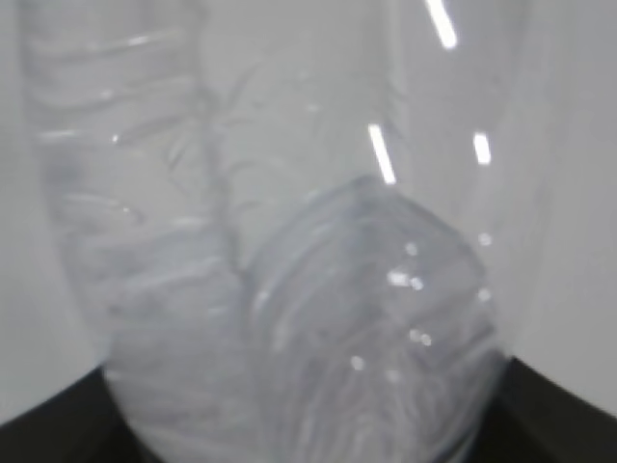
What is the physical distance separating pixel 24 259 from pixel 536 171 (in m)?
0.28

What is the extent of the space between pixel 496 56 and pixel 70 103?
0.25 m

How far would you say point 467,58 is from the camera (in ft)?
0.94

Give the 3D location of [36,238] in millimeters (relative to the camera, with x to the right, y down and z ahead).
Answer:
(-148, 13, 257)

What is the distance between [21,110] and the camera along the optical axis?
0.25 meters

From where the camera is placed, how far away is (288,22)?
0.29 metres

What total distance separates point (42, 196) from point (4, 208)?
0.02 m

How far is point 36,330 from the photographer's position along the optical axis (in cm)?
26.0

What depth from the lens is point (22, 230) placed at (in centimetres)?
24.9

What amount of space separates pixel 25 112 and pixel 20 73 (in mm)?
20

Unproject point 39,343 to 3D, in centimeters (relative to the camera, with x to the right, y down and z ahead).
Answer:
(-14.9, 7.1, 26.1)

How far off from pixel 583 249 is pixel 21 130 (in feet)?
0.99

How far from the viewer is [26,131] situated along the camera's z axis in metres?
0.25

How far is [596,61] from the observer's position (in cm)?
26.5

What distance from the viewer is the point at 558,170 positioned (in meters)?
0.26

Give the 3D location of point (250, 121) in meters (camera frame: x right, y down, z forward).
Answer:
(-0.036, -0.055, 0.278)

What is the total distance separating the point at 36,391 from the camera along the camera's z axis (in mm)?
261

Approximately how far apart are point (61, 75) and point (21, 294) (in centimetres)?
12.0
